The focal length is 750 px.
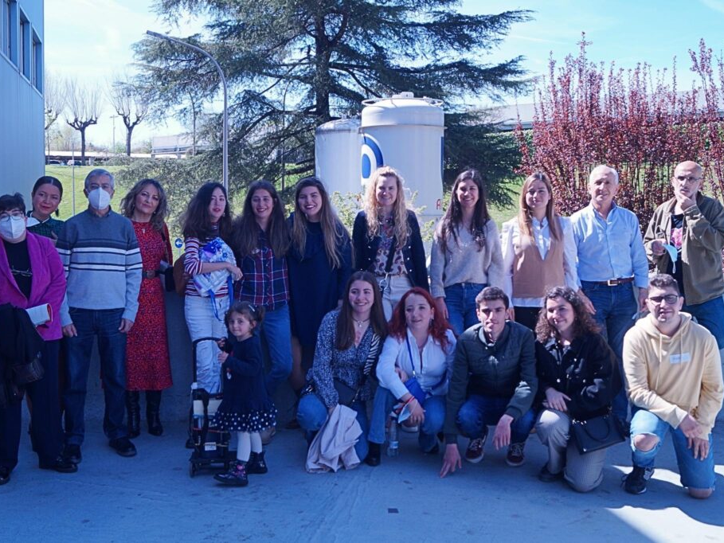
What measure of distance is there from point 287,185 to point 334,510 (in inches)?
844

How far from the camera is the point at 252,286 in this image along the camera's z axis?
508cm

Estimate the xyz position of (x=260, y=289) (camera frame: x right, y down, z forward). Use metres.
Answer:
(-0.69, 0.12, 5.08)

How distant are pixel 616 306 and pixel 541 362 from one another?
990 mm

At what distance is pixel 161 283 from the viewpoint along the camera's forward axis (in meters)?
5.23

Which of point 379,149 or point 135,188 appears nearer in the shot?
point 135,188

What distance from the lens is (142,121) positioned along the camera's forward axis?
1074 inches

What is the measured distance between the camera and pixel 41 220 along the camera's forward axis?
16.6 ft

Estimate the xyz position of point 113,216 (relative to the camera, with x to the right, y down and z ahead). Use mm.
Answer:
(-1579, -347, 4762)

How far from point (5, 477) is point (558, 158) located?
23.6 ft

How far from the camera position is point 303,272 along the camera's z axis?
17.1 ft

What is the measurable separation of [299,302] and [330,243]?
0.47 metres

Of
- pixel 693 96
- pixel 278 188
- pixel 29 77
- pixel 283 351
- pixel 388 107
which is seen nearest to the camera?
pixel 283 351

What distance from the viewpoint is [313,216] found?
5.23m

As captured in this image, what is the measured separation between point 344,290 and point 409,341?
551 millimetres

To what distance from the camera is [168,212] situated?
5684mm

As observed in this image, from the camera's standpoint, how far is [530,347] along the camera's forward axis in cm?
458

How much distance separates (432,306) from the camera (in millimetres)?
4846

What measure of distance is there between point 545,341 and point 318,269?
1.61m

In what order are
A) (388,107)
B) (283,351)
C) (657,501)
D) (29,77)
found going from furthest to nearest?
(29,77) → (388,107) → (283,351) → (657,501)

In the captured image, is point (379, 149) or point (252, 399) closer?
point (252, 399)

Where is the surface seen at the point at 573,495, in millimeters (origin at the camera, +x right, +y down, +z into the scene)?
(1200, 1270, 4239)

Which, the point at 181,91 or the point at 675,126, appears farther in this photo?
the point at 181,91
